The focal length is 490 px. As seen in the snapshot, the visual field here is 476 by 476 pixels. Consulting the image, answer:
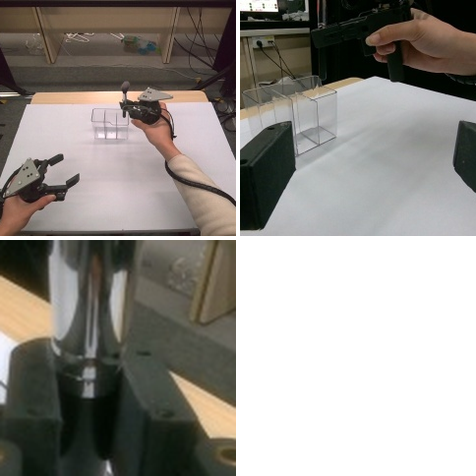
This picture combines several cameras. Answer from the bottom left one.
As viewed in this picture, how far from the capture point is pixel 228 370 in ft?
5.61

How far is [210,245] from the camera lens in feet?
5.76

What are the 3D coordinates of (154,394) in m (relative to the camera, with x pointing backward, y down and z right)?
(-0.081, 0.006, 0.006)

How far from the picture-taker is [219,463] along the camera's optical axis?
2.76 inches

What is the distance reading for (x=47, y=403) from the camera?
0.250ft

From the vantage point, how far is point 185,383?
44.0 centimetres

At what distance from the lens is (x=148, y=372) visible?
0.09 metres

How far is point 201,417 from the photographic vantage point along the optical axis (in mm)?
406

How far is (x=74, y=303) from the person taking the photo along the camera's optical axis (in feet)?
0.22

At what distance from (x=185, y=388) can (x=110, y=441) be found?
347 mm

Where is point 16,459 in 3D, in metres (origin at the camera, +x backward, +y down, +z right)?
(-0.068, 0.014, -0.014)

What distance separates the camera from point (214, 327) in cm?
192.3

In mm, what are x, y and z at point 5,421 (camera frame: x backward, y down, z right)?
(-73, 10, -17)
